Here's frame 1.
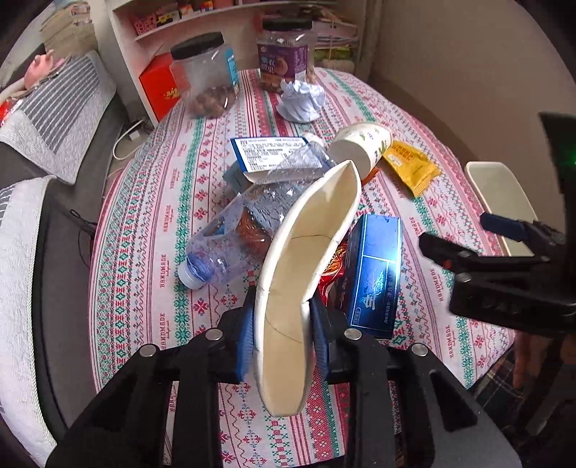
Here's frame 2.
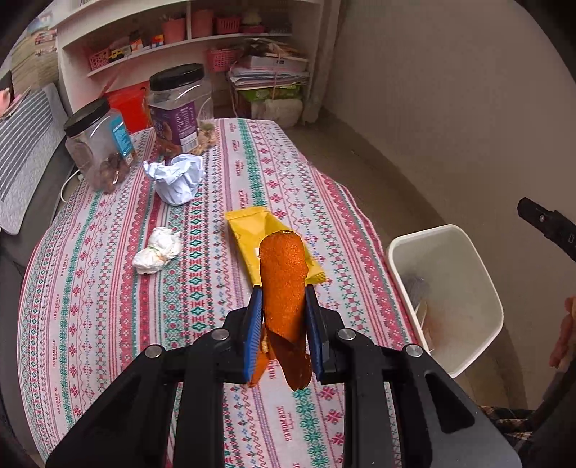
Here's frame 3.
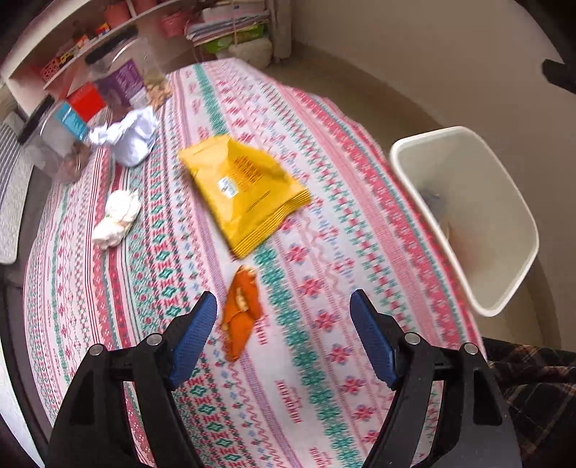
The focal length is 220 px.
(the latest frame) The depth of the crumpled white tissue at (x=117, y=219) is 178 mm.
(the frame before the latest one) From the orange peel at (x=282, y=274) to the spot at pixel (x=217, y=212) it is 219 mm.
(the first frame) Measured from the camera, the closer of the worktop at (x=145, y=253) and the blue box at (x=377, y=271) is the blue box.
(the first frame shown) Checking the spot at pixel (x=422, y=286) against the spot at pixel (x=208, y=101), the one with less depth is the spot at pixel (x=422, y=286).
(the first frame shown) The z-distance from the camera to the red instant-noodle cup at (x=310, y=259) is 111 mm.
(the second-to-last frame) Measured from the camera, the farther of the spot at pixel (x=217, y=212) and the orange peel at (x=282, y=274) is the spot at pixel (x=217, y=212).
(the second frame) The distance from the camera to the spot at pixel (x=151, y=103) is 271 mm.
